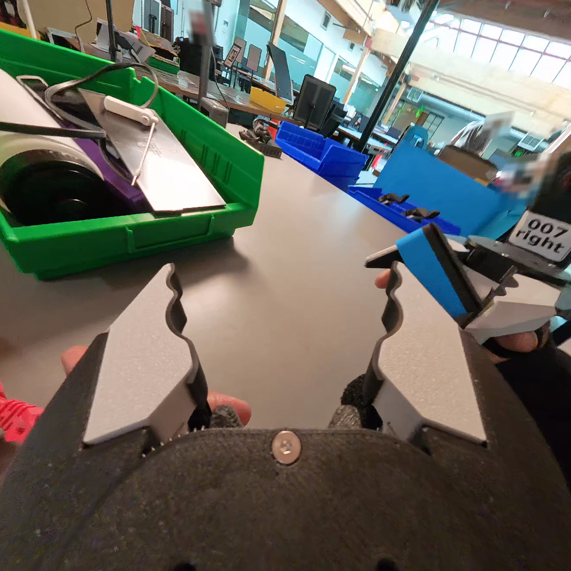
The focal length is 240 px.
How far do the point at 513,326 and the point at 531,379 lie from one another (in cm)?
17.5

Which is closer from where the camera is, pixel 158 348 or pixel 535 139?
pixel 158 348

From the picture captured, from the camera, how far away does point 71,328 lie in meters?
0.162

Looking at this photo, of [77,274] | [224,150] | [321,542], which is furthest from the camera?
[224,150]

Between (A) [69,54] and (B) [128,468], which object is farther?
(A) [69,54]

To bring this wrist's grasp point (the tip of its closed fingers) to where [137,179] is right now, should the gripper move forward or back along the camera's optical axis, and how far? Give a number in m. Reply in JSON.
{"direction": "forward", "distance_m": 0.059}

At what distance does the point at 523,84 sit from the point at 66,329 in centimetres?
702.1

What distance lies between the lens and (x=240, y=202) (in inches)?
11.31

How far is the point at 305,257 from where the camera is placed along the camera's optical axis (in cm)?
33.3

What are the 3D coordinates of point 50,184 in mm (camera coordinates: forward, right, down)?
(175, -171, -73)

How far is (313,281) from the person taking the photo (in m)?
0.297

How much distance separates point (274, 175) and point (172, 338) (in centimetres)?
53.8

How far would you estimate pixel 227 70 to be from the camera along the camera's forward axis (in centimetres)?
432.8

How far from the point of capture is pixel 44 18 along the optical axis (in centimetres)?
111.0

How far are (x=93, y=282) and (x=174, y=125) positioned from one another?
242 millimetres

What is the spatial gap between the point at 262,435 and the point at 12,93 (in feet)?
1.146

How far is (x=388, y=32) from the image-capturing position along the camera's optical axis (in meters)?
4.900

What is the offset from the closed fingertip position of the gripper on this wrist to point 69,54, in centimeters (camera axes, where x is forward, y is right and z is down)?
(13.9, -26.3, -26.4)

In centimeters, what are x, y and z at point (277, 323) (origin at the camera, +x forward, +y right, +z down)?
(22.8, -0.8, 3.6)

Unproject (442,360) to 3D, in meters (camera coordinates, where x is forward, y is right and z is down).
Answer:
(0.072, 0.047, 0.023)

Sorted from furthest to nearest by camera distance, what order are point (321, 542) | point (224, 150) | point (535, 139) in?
point (535, 139) → point (224, 150) → point (321, 542)

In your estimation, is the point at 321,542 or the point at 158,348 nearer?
the point at 321,542

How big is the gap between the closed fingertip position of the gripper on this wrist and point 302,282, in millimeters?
140

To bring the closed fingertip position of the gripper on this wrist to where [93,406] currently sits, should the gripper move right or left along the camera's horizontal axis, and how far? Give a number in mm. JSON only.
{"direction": "left", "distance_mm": 50}

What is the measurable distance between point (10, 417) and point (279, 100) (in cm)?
276.2

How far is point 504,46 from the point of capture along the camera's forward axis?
4250 millimetres

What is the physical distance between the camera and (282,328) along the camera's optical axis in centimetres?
22.7
